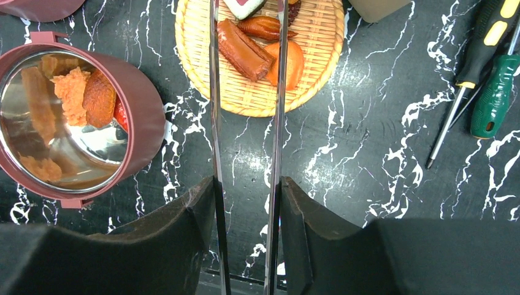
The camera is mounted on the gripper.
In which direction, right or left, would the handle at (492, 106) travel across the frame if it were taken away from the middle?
right
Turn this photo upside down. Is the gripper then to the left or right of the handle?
right
